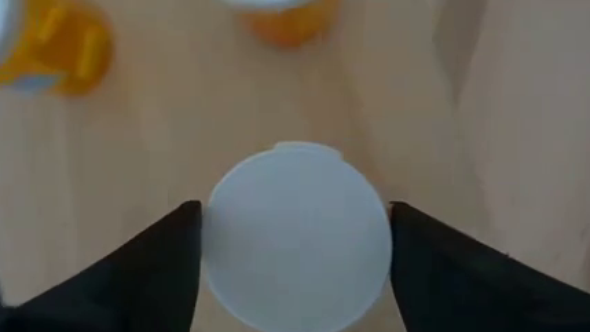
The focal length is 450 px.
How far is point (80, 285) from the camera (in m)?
0.065
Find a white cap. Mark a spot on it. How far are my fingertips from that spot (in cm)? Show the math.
Where the fingertips would meet: at (300, 228), depth ≈ 11.0 cm
White cap: at (297, 223), depth ≈ 9.7 cm
Forward = object depth − fingertip depth = 9.7 − 11.0 = -1.3 cm
Right of the fingertips ≈ -0.2 cm
Down from the fingertips ≈ -0.3 cm
Distance = √(forward² + right² + down²) = √((-1.3)² + (-0.2)² + (-0.3)²) = 1.3 cm
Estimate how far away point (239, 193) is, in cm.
9.9
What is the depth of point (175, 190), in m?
0.174
